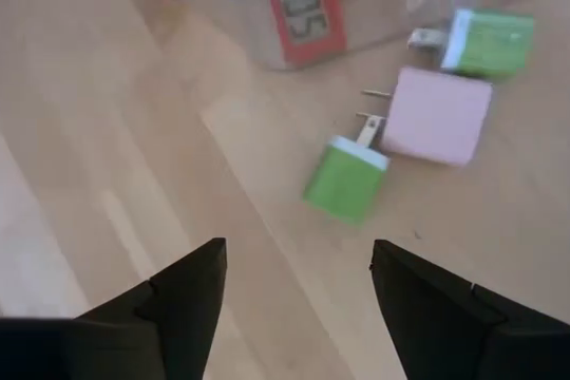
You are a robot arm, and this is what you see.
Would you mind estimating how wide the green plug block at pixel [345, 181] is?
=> 3.3 cm
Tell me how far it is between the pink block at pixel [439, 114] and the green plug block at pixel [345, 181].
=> 5.6 cm
